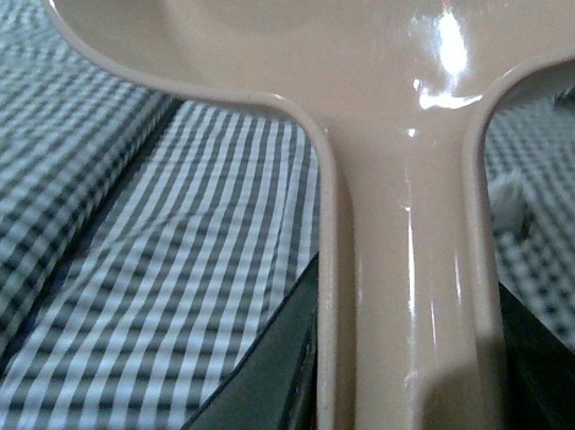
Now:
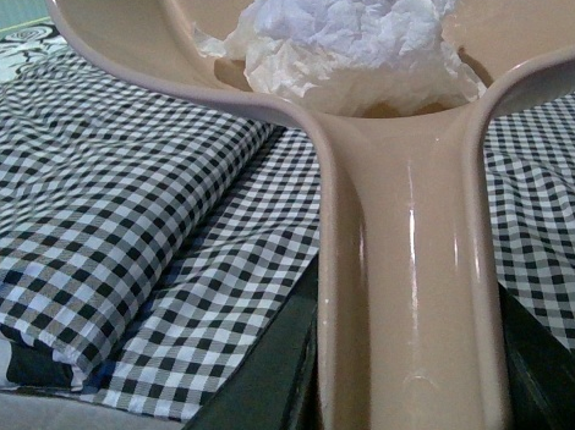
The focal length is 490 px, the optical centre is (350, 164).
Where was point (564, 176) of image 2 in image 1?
hidden
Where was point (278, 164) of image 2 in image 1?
[168, 151]
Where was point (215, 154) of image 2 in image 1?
[97, 149]
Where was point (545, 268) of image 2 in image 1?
hidden
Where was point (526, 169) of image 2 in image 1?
hidden
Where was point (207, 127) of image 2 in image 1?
[87, 117]
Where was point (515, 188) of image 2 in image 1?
hidden
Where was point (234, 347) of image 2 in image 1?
[133, 348]
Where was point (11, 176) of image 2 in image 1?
out of view
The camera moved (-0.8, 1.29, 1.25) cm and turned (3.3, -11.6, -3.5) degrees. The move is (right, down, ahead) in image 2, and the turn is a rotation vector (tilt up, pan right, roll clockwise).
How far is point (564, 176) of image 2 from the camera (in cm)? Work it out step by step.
Same point in image 1: hidden, so can't triangulate
Estimated depth ≈ 65.5 cm
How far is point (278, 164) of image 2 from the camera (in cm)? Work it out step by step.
Same point in image 1: (168, 151)
Lens distortion: small
With the camera's turn undone = (168, 151) rotated by (-3.3, 11.6, 3.5) degrees = (275, 172)
Disparity in y = 172 − 164 = 8 px, too small to triangulate
Estimated depth ≈ 72.2 cm
